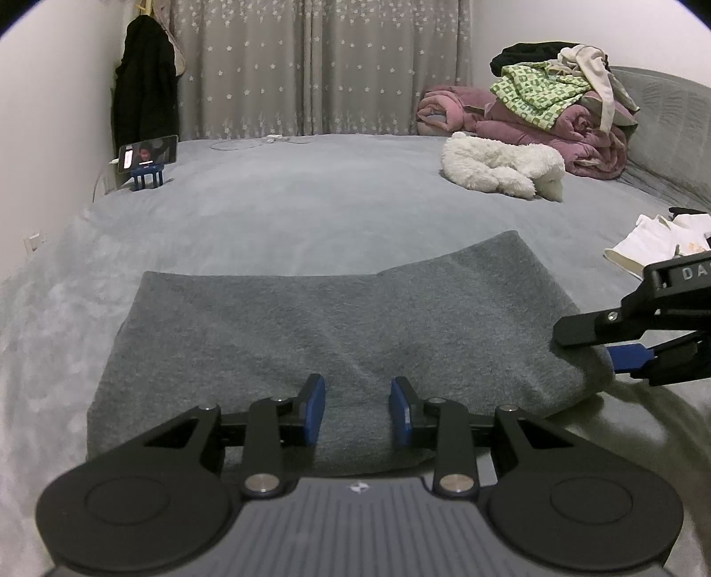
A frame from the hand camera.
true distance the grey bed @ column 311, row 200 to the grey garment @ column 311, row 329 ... 34 cm
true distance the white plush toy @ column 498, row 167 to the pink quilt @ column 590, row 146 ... 87 cm
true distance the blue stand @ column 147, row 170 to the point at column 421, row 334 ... 77 cm
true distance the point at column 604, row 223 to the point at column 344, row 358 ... 64 cm
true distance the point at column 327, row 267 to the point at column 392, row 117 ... 244 cm
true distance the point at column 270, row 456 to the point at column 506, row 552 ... 5 cm
